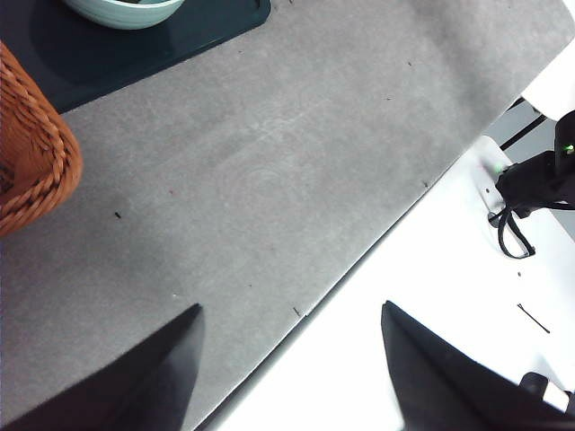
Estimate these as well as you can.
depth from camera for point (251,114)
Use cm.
About 38.0 cm from the camera.

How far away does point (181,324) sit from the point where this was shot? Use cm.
Roughly 10.5 cm from the viewpoint.

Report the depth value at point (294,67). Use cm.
The depth is 42.2 cm.

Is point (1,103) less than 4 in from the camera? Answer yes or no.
No

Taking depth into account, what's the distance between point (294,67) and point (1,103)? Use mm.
264 mm

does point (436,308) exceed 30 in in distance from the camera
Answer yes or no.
No

